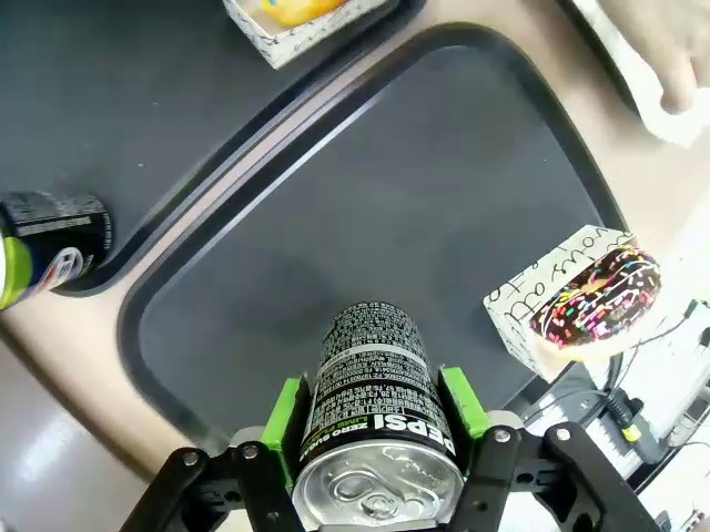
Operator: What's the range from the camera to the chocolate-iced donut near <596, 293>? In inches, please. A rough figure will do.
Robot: That's 8 inches.
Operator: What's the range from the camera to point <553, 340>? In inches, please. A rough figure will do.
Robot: That's 8 inches.
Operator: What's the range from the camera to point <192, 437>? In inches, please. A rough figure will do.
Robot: That's 10 inches.
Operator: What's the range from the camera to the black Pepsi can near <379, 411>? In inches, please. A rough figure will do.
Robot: That's 4 inches.
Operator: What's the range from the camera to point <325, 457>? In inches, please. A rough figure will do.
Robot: That's 4 inches.
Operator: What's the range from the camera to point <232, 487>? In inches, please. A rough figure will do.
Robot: That's 4 inches.
